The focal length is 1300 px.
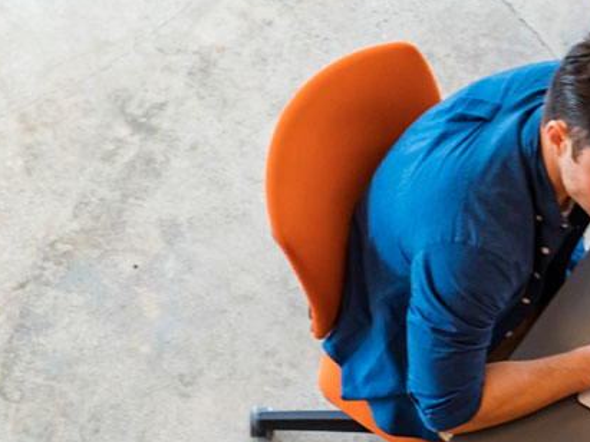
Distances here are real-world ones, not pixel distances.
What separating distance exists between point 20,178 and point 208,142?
483 millimetres

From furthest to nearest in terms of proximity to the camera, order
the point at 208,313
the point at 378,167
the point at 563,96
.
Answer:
the point at 208,313
the point at 378,167
the point at 563,96

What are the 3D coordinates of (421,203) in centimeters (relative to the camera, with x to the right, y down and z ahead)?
(19, -3, 190)

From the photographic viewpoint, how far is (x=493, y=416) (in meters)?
1.92

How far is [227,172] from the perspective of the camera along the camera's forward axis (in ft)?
11.1

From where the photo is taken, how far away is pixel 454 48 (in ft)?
11.7

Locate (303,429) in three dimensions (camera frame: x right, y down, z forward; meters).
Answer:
(0.02, 0.46, 2.88)

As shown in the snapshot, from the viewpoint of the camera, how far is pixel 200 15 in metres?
3.67

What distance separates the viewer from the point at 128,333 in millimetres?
3131

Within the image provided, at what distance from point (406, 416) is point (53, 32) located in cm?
190

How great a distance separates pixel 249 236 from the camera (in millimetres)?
3268

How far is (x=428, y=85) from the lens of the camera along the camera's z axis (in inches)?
89.3

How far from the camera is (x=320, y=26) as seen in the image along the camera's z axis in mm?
3629

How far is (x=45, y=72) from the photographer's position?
358 cm

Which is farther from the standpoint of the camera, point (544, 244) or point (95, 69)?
point (95, 69)

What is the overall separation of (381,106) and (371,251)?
262mm

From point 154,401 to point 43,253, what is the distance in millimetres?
506

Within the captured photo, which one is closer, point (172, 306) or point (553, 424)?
point (553, 424)

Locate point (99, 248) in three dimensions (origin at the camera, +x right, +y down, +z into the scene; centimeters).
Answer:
(-48, 7, 327)

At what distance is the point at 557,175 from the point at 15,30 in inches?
84.5

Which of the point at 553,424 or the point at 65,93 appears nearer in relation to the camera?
the point at 553,424

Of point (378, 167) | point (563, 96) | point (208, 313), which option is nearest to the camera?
point (563, 96)

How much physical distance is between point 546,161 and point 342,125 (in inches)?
14.7
